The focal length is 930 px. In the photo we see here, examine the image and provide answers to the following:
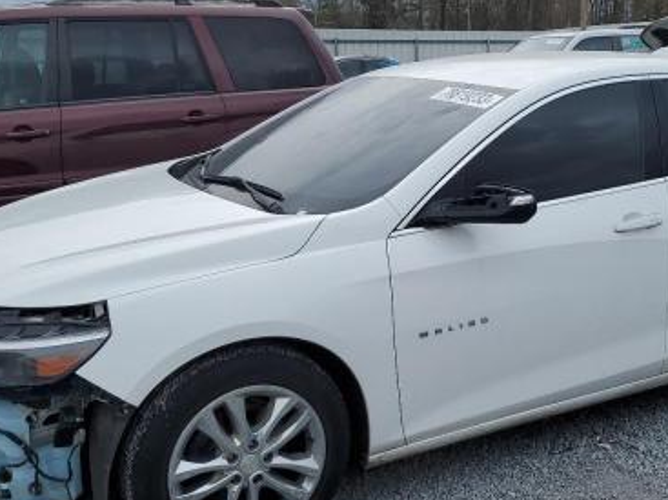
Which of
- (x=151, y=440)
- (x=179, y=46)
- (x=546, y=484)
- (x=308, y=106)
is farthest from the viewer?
(x=179, y=46)

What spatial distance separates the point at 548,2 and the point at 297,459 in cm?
4527

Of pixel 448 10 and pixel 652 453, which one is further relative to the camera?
pixel 448 10

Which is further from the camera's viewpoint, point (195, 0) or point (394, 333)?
point (195, 0)

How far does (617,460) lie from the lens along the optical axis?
3618mm

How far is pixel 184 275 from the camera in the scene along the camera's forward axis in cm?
288

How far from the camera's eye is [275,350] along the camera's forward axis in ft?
9.66

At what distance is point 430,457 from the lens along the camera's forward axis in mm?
3753

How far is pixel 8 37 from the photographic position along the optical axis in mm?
6045

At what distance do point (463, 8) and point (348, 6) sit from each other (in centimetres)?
616

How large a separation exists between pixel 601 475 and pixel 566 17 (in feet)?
147

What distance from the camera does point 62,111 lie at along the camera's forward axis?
604 centimetres

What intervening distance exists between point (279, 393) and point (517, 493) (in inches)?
42.2

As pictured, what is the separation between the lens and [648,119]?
3701 mm

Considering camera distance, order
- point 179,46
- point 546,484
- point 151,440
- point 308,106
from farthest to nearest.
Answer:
point 179,46, point 308,106, point 546,484, point 151,440

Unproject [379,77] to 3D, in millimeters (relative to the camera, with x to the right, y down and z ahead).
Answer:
(209, -778, 4219)

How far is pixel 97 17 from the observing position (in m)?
6.26

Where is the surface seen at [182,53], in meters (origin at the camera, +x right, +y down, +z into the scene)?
(-1.01, -1.33, 6.49)

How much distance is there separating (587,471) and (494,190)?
1.23 m

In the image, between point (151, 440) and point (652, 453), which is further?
point (652, 453)

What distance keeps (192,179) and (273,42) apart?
3.08 m

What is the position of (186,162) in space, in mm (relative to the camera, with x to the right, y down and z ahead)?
(-662, -394, 4327)

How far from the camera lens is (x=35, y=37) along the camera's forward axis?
6.12 metres
